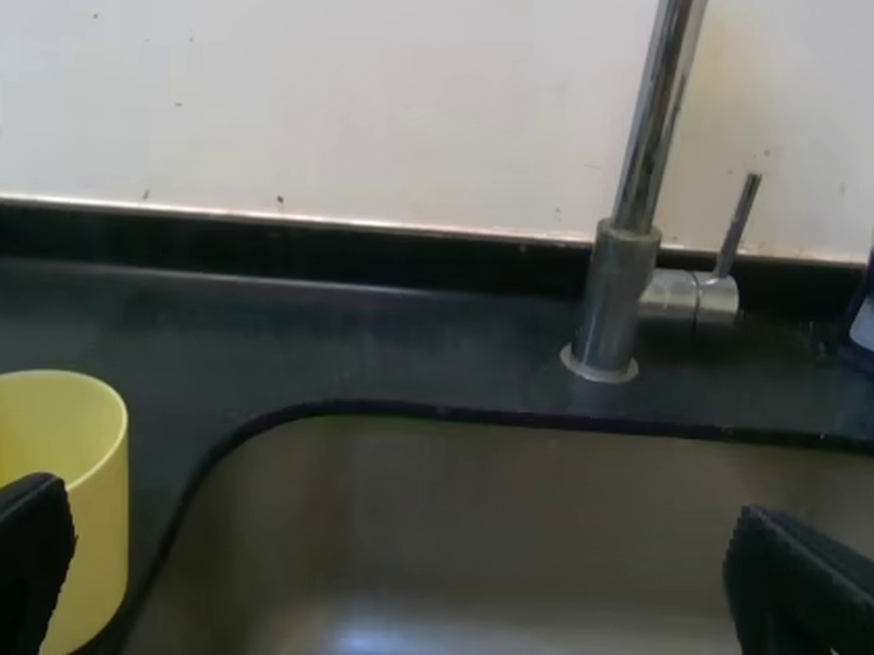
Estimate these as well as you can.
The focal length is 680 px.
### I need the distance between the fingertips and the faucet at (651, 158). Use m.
Distance is 0.334 metres.

